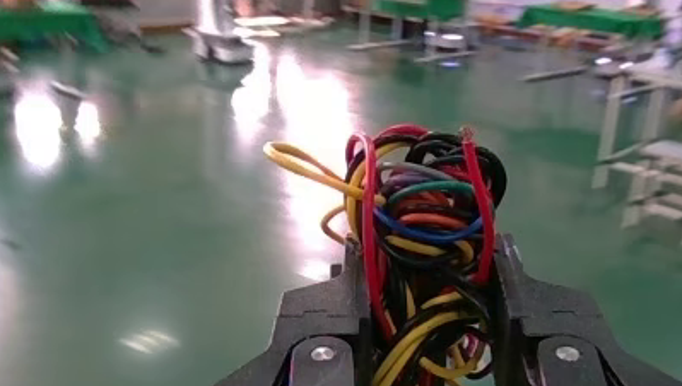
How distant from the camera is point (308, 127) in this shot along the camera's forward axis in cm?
490.5

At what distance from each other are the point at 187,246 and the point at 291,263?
0.462m

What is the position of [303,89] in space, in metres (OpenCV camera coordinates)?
(-0.278, -0.781, 5.820)

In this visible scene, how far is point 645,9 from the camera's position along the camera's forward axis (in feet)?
21.373

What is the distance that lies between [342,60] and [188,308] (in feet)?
15.325

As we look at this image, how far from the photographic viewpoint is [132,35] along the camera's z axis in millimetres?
7601

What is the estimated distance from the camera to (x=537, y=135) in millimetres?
5057

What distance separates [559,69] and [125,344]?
5.786 meters

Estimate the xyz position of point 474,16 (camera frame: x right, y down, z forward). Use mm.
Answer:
(1503, -1965, 8451)

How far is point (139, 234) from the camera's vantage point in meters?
3.243

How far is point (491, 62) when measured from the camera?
24.140ft

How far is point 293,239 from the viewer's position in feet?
10.731

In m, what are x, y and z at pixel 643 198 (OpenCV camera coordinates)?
(1.555, 0.032, 3.758)

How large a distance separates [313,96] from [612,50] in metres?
3.723

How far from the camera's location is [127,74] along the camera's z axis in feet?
19.842

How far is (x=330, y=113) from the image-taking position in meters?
5.237
